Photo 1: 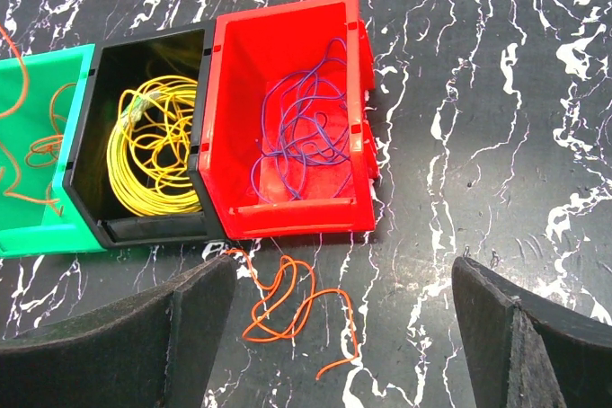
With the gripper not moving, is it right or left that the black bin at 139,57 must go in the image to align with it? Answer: right
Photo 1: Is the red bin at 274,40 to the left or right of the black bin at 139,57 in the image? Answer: right
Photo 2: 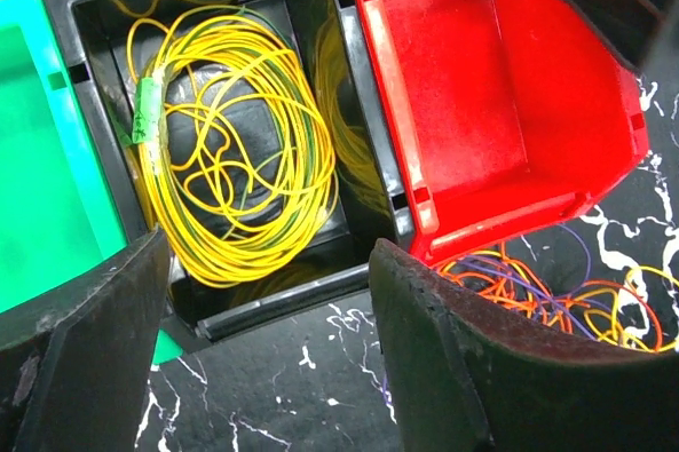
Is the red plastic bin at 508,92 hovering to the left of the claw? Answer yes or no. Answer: no
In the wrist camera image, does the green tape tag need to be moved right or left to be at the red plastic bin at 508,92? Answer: right
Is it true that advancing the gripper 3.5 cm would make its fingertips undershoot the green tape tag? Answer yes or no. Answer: yes
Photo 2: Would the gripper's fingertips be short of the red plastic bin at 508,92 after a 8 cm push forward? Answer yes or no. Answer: yes
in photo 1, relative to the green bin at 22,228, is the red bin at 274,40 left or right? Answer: right
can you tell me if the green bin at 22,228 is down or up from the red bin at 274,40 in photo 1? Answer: down
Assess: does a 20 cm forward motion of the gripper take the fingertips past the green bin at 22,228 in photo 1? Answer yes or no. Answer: yes
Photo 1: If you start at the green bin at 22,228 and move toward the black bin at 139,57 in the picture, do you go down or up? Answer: up
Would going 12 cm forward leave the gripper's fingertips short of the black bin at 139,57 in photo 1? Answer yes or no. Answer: yes
